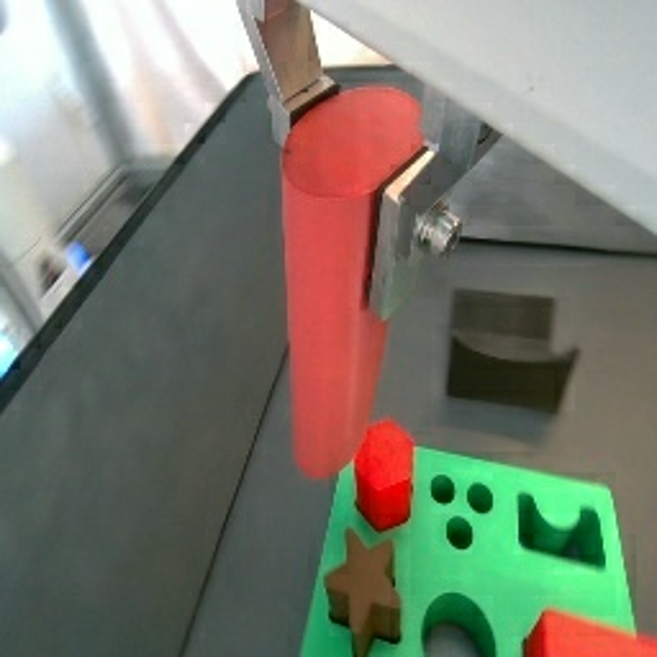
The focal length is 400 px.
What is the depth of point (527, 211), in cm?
58.6
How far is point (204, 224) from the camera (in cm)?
50.4
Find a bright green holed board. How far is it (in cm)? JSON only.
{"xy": [483, 547], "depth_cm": 32.5}
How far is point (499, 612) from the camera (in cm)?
29.8
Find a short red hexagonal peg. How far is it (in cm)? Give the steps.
Pixel: (383, 463)
Opposite edges: (355, 474), (411, 474)
Size in the image = 411 - 355 = 56 px
Real size ≈ 4.4 cm
Depth = focal length * real size / size in the image = 400 * 4.4 / 56 = 31.4 cm
